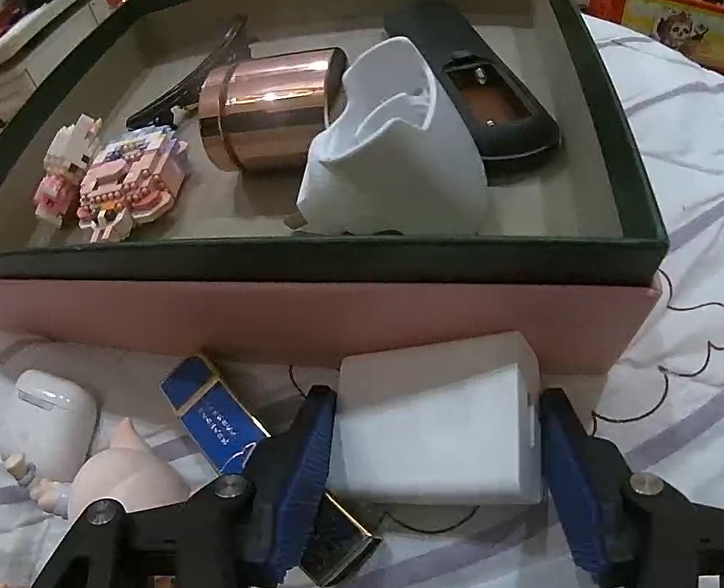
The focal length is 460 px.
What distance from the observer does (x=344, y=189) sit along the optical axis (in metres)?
0.120

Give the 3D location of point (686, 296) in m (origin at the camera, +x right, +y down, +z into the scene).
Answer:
(0.105, 0.001, 0.122)

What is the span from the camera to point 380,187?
0.114 metres

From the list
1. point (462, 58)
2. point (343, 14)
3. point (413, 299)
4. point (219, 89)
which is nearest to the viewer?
point (413, 299)

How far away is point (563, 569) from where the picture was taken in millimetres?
92

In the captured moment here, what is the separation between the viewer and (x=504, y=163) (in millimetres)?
157

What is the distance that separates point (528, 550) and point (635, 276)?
0.239 feet

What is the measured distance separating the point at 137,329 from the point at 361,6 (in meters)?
0.227

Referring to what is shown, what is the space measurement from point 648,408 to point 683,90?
174 mm

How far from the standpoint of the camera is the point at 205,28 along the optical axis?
267 mm

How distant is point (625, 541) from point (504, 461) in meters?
0.034

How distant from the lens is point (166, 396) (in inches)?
5.16

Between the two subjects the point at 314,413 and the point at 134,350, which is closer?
the point at 314,413

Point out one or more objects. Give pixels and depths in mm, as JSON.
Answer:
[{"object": "white rectangular block", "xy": [444, 407], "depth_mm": 103}, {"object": "pink box", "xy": [296, 307], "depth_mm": 108}, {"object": "blue-and-gold pack", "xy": [211, 415], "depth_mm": 124}, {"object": "red crate", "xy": [640, 10], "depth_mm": 622}]

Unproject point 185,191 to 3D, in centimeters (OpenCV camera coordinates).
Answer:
(-8.0, -4.5, 19.2)

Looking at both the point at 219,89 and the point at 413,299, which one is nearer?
the point at 413,299

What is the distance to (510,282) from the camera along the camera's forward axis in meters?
0.089

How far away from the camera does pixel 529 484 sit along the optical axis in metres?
0.093
